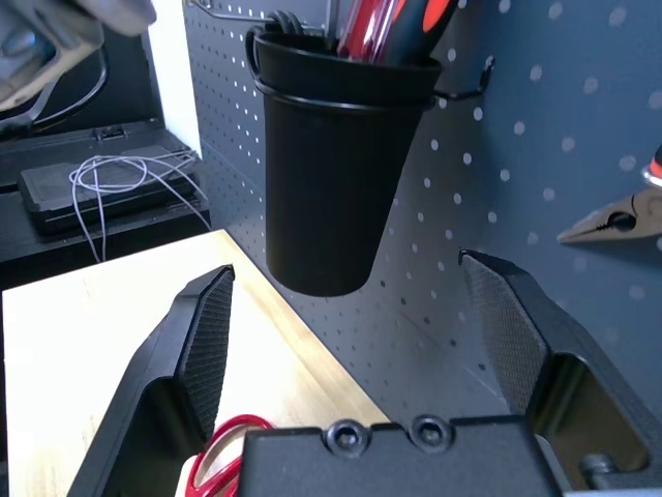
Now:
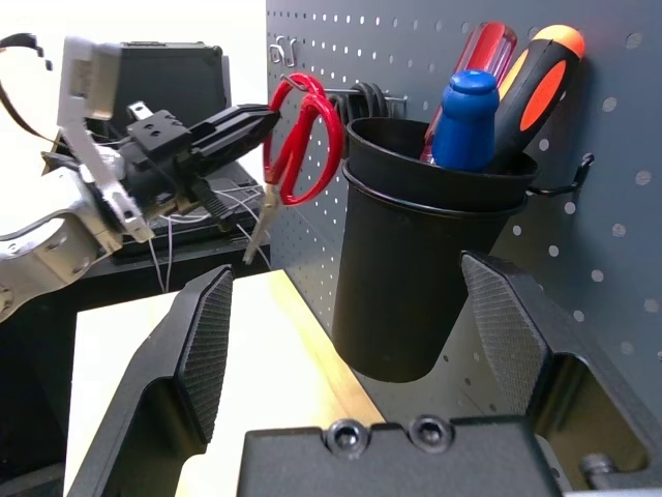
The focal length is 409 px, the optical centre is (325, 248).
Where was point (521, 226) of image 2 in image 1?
[438, 139]
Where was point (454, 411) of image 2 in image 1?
[395, 334]
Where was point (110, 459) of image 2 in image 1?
on the gripper
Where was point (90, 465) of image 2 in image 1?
on the gripper
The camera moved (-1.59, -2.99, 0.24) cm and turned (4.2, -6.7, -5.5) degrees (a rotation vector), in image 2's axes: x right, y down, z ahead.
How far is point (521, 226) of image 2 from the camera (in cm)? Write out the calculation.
Same point in image 1: (438, 139)
Lens distortion: small
Corrected for the turn = (438, 139) rotated by (-4.2, 6.7, 5.5) degrees = (498, 181)
Disparity in y = 181 - 226 = -45 px
Pixels from centre = 181 - 248 = -67 px
Depth = (focal length · move down - pixels from centre · move ahead) / disparity = (409 · (-2.99) - (-67) · 0.24) / (-45) = (-1222.91 - (-16.08)) / (-45) = -1206.83 / (-45) = 26.8 cm
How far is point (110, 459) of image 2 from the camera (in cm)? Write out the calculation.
Same point in image 1: it moves with the camera, so can't triangulate
Depth by eye ≈ 6.5 cm
